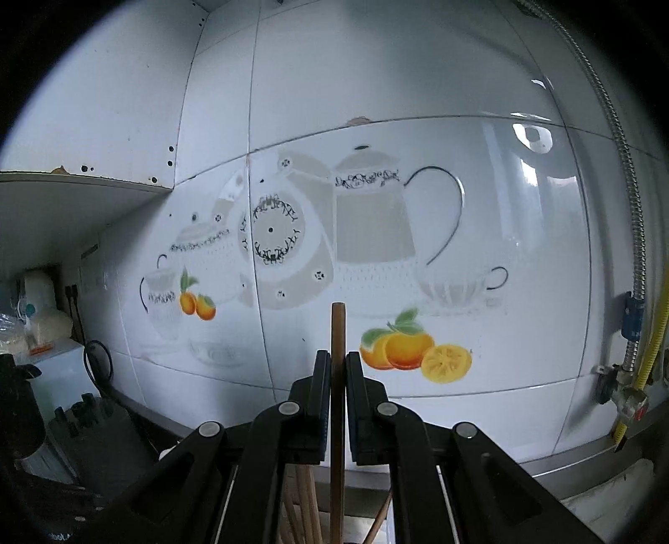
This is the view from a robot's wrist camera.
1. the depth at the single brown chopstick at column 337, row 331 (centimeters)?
approx. 12.5 centimeters
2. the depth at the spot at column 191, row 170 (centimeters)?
approx. 25.4 centimeters
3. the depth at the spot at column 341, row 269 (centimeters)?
approx. 21.9 centimeters
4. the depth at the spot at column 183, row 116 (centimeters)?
approx. 25.1 centimeters
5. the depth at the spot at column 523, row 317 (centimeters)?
approx. 17.7 centimeters
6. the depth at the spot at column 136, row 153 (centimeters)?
approx. 19.9 centimeters
